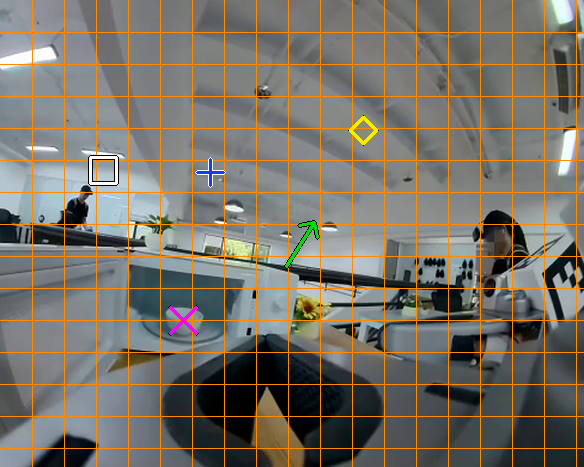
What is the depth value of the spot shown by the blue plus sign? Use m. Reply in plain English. Somewhere near 4.73 meters.
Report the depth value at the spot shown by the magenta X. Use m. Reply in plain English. The spot shown by the magenta X sits about 0.38 meters away.
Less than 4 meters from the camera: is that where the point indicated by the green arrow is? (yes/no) No.
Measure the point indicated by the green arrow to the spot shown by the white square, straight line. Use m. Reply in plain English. It's about 6.52 meters.
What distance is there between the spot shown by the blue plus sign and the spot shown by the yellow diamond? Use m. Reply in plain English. Looks like 4.00 meters.
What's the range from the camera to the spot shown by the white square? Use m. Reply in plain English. 3.00 meters from the camera.
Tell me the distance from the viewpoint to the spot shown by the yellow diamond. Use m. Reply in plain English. Somewhere near 3.30 meters.
